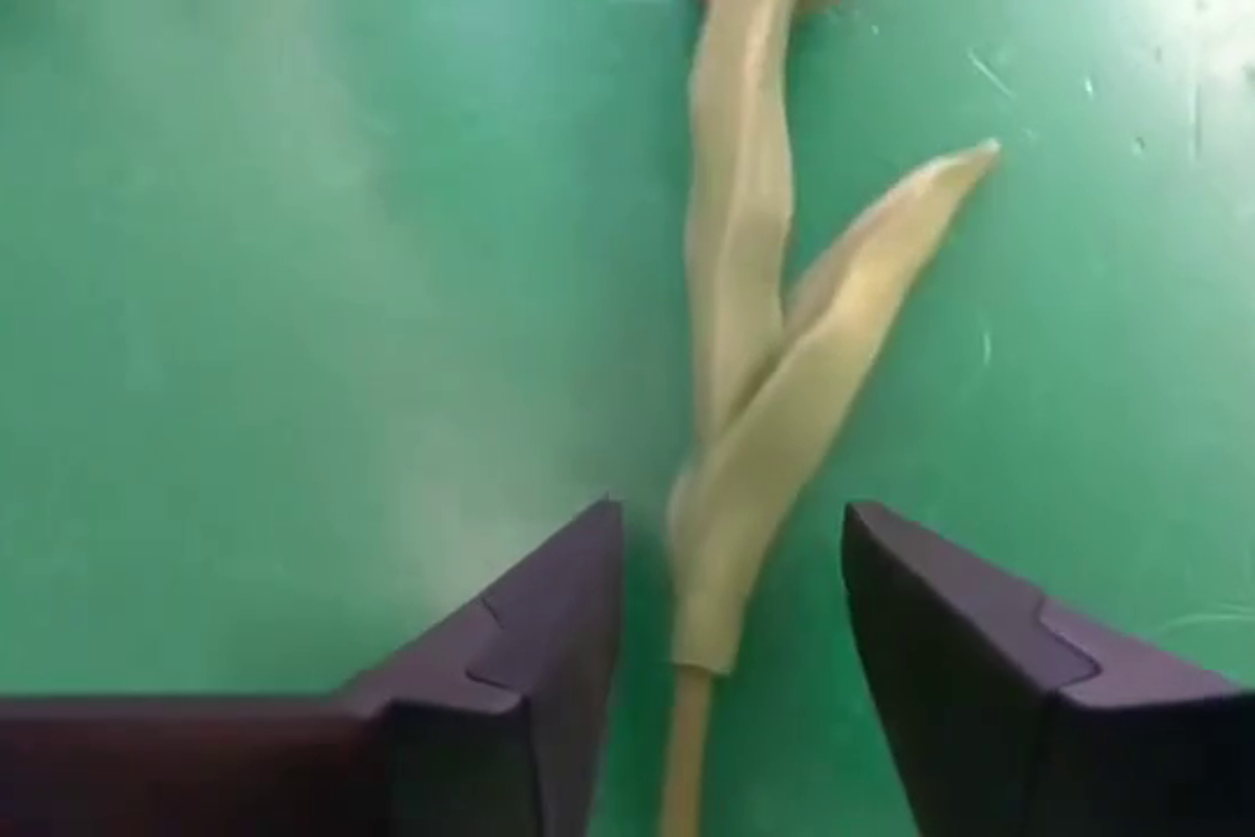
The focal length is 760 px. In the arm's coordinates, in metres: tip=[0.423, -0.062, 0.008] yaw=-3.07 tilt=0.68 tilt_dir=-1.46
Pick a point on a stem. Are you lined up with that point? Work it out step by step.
Stem: pixel (696, 682)
Spot straight below the gripper: (754, 541)
Error right in the image ≈ -0.009 m
Error up in the image ≈ -0.019 m
Image right, in the arm's axes = (cos(yaw), sin(yaw)) = (cos(-3.07), sin(-3.07)) = (-0.997, -0.072)
Image up, in the arm's axes = (-sin(yaw), cos(yaw)) = (0.072, -0.997)
Move = error right × image right + error up × image up = -0.009 × (-0.997, -0.072) + (-0.019) × (0.072, -0.997) = (0.008, 0.020) m
New position = tip + move = (0.423, -0.062) + (0.008, 0.020) = (0.431, -0.042) m
Length of the move = √(0.008² + 0.020²) = 0.022 m
Lined up (within 0.02 m)? 0.022 ≥ 0.02, so no
